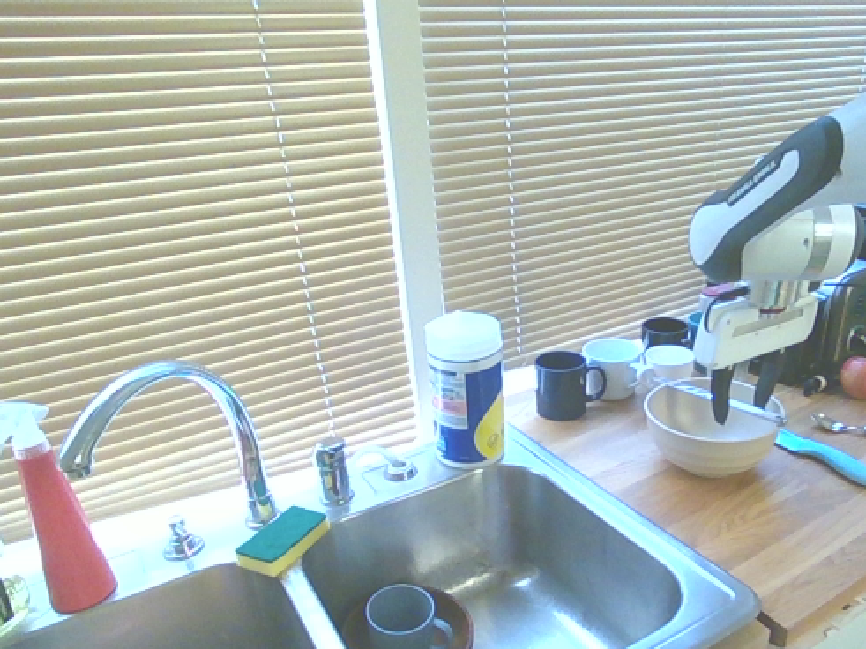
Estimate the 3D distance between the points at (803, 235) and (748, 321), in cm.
16.9
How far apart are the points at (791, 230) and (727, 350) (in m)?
0.19
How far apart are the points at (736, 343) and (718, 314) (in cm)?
5.2
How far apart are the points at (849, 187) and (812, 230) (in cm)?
15.7
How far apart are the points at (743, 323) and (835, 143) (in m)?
0.33
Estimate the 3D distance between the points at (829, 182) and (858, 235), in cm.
18.2
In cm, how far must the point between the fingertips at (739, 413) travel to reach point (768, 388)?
5.2
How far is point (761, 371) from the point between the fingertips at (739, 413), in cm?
6.6
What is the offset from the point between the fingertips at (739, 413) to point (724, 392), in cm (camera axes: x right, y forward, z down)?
-4.2, -5.8, -3.2
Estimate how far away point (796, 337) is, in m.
0.93
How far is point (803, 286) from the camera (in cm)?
85.5
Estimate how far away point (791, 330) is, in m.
0.92
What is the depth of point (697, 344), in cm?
86.1
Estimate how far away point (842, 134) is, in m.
0.55
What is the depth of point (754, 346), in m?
0.89
